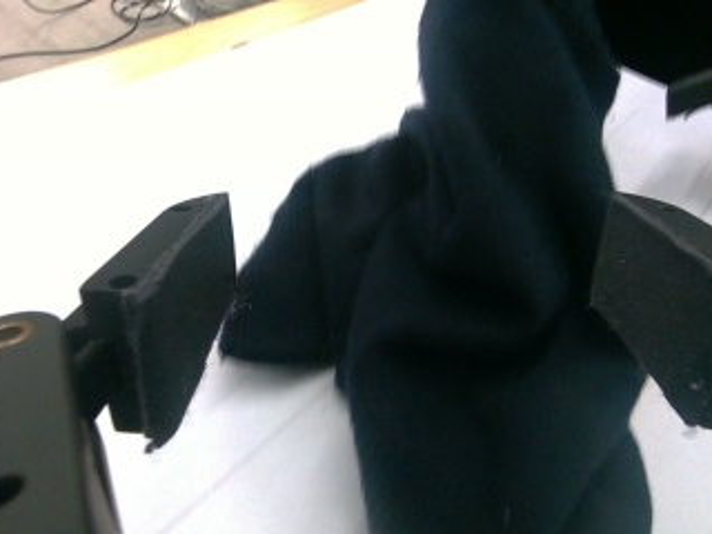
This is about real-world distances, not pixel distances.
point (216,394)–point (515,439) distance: 14.1 cm
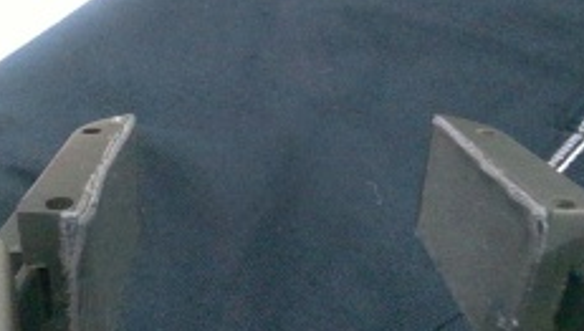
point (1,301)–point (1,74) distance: 20.5 cm
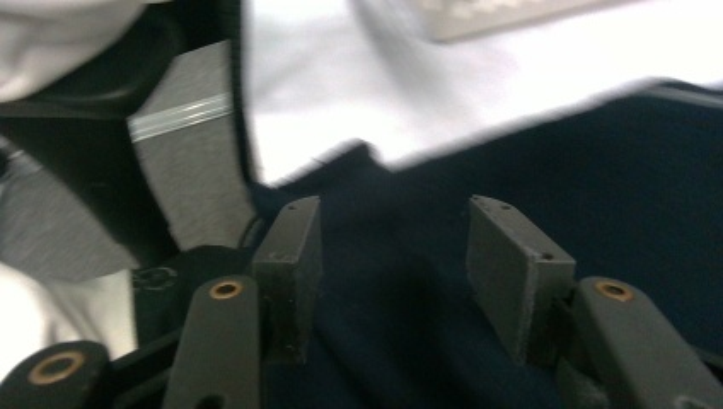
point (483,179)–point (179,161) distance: 106.4 cm
